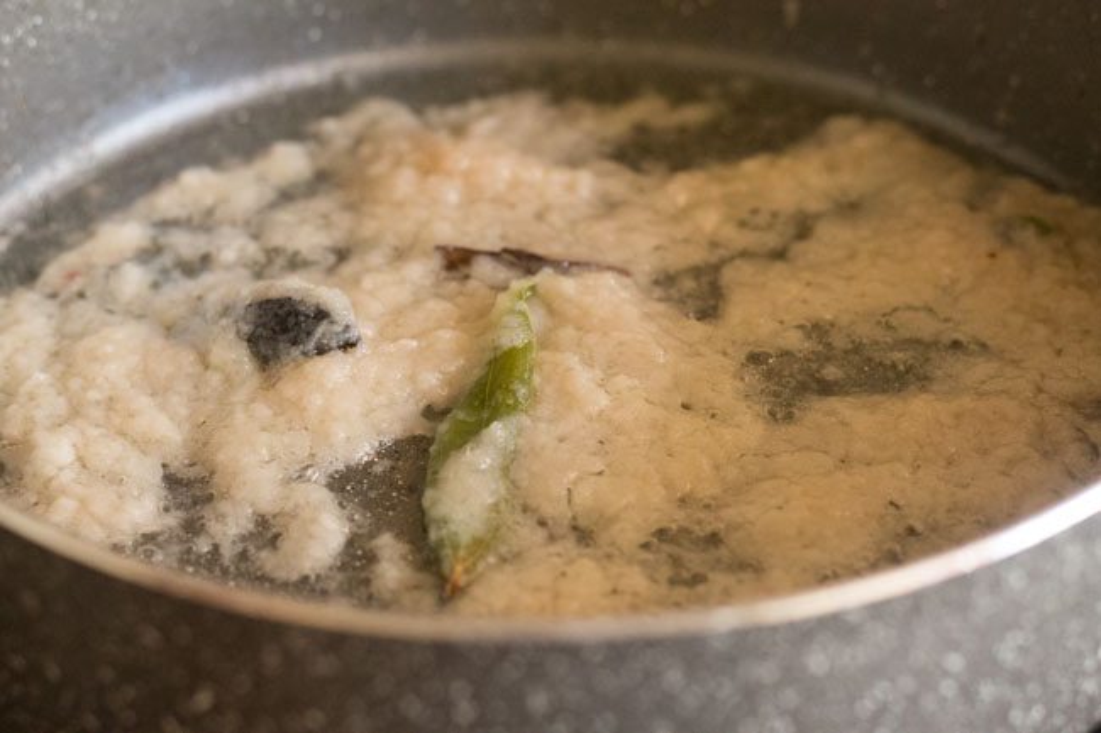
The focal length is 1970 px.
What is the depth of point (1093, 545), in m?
0.232
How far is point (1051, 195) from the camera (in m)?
0.327
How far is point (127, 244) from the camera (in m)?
0.315
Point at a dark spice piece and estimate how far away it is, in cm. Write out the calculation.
Location: (519, 261)
Edge pixels: (436, 249), (629, 273)
Size in the image = √((629 − 436)² + (273 − 249)²) = 194 px
Actual size ≈ 3.0 cm
Distance from the camera = focal length × actual size / size in the image = 1970 × 3.0 / 194 = 30.5 cm
